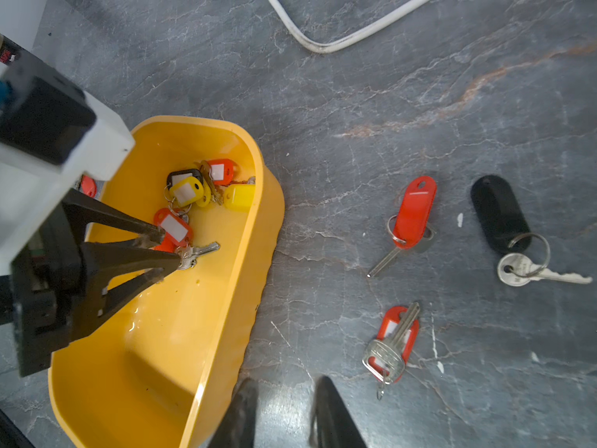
What's the offset between my fingertips and the red-tagged key at x=412, y=230, per axis of my own frame in inches?
right 3.2 in, then up 0.5 in, then forward 3.7 in

How does the arm need to move the fingertips, in the gripper frame, to reach the round-headed black-tagged key at x=493, y=198 in inches?
right 5.1 in, then up 1.3 in, then forward 3.8 in

The red tag at x=391, y=320: how far in front of the fingers, along the direction the hand points in inches?
about 2.9 in

State the lateral offset of the red tag at x=391, y=320 with respect to the gripper tips. Report lengths in inches.
right 2.8 in

